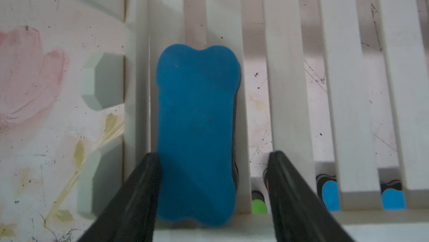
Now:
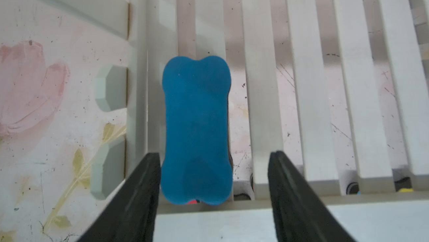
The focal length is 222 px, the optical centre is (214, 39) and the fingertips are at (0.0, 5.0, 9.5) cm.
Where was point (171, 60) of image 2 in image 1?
[167, 50]
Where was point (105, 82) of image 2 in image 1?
[94, 74]
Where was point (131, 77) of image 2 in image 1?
[129, 67]
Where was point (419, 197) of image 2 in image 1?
out of view
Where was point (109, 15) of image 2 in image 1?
out of view
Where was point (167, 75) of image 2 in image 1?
[162, 67]
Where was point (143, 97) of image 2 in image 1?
[144, 90]
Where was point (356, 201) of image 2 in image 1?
[402, 219]
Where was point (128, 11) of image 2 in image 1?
out of view
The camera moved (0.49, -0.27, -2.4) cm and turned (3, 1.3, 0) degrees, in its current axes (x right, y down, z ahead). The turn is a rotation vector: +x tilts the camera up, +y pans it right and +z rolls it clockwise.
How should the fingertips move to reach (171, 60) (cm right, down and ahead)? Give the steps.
Same point in image 1: (167, 50)
Lens distortion: small
Corrected for the turn = (167, 50) rotated by (-3, -1.3, 0) degrees = (162, 62)
Disparity in x = 162 - 171 = -9 px, too small to triangulate
Depth: about 12.3 cm
Right of the camera = (x - centre x) * depth / focal length = (171 - 214) * 12.3 / 222 = -2.4 cm
Down from the camera = (y - centre y) * depth / focal length = (60 - 39) * 12.3 / 222 = 1.2 cm
Offset = (right, down, depth) - fingertips = (-2.4, 1.2, 12.3) - (0.0, 5.0, 9.5) = (-2.4, -3.8, 2.8) cm
Between the fingers? no
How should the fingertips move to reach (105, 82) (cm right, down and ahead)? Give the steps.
Same point in image 1: (94, 74)
Lens distortion: small
Corrected for the turn = (94, 74) rotated by (-3, -1.3, 0) degrees = (86, 87)
Disparity in x = 86 - 105 = -19 px
Pixels from centre = 86 - 214 = -128 px
Depth = (focal length * move right - pixels from centre * move ahead) / disparity = (222 * 0.49 - (-128) * (-2.4)) / (-19) = (108.78 - 307.2) / (-19) = -198.42 / (-19) = 10.4 cm
Right of the camera = (x - centre x) * depth / focal length = (105 - 214) * 10.4 / 222 = -5.1 cm
Down from the camera = (y - centre y) * depth / focal length = (82 - 39) * 10.4 / 222 = 2.0 cm
Offset = (right, down, depth) - fingertips = (-5.1, 2.0, 10.4) - (0.0, 5.0, 9.5) = (-5.1, -3.0, 0.9) cm
Between the fingers? no
